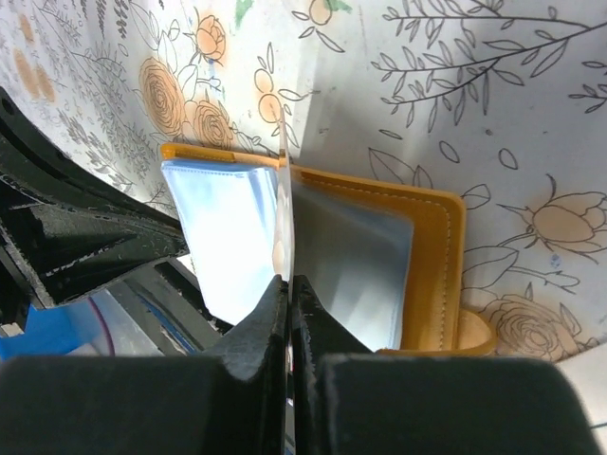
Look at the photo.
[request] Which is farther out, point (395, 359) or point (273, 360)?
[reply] point (273, 360)
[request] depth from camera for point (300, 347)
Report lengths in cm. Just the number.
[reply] 8.4
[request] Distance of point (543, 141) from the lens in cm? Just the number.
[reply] 9.8
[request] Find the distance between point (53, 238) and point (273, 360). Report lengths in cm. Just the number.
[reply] 17.2
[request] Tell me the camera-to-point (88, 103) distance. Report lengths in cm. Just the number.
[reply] 27.1
